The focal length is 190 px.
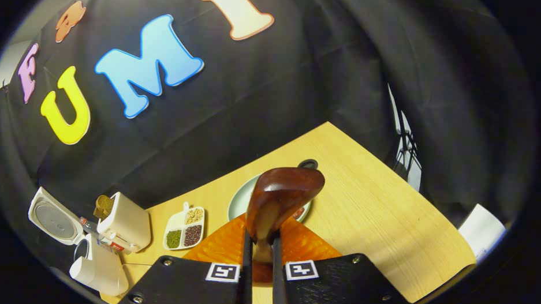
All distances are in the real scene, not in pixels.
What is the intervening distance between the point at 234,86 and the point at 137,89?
34.4cm

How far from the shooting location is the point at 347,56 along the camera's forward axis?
54.1 cm

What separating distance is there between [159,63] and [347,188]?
67.8 centimetres

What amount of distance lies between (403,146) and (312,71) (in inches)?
22.04

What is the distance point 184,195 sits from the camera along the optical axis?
60.4 cm

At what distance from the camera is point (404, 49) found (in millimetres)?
370

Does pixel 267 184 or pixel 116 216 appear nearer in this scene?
pixel 267 184

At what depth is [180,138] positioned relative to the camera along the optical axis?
0.598m

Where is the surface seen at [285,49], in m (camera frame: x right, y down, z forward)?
(0.055, -0.385, 0.536)

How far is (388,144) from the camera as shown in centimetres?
74.5

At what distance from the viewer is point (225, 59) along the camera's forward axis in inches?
20.35

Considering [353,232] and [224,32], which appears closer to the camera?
[353,232]

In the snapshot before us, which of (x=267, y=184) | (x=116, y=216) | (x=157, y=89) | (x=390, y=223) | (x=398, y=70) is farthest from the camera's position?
(x=157, y=89)

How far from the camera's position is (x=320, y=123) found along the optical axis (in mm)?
694

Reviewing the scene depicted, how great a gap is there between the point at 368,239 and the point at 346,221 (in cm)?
6.2

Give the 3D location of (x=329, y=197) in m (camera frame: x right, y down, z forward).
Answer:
(0.124, 0.109, 0.366)

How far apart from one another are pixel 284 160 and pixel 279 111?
0.701 ft

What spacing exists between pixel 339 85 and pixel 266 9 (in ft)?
1.345

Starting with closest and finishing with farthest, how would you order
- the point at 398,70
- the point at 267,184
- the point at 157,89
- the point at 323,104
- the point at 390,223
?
1. the point at 267,184
2. the point at 390,223
3. the point at 398,70
4. the point at 157,89
5. the point at 323,104

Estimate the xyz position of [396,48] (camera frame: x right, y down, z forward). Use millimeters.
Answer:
(398, -345, 388)

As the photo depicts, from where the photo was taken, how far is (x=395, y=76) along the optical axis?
0.463 metres

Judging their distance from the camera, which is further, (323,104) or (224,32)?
(323,104)

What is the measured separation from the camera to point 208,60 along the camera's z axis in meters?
0.508
